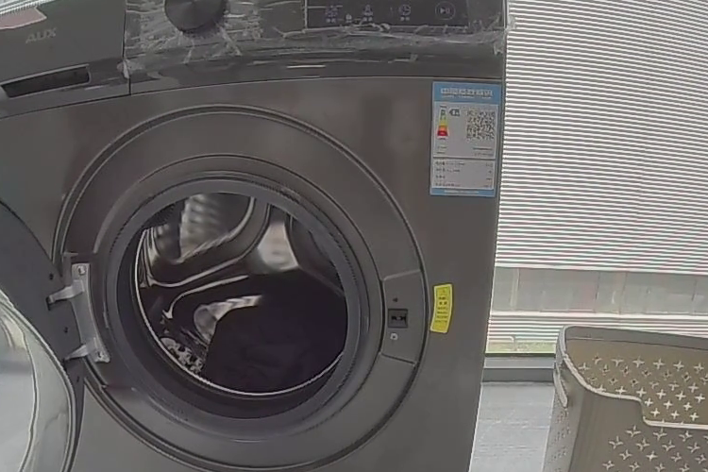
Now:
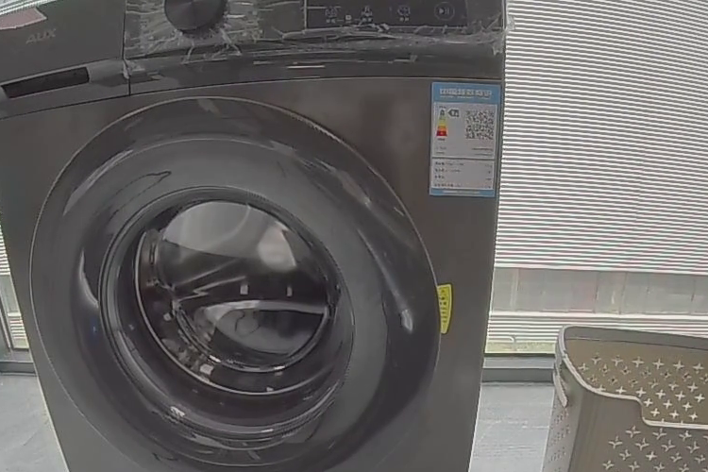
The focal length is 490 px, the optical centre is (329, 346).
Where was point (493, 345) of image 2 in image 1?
[493, 346]
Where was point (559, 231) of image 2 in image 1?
[561, 231]
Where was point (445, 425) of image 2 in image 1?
[444, 425]
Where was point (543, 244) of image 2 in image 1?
[545, 244]
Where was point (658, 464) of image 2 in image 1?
[658, 465]
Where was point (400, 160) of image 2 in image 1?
[400, 160]
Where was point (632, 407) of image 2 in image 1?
[633, 407]
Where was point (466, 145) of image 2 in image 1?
[468, 145]
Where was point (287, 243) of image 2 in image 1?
[288, 242]
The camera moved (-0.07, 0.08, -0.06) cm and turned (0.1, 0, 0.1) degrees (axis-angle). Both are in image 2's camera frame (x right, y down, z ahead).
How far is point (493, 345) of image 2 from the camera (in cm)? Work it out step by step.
In image 1: (493, 346)
Lens distortion: small
With the camera's turn undone = (493, 346) rotated by (-0.1, 0, -0.1) degrees = (493, 347)
Disparity in y = 347 - 345 = 2 px, too small to triangulate
Estimated depth ≈ 136.3 cm
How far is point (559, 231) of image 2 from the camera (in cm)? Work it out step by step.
In image 1: (561, 231)
Lens distortion: too large to triangulate
Estimated depth ≈ 119.6 cm
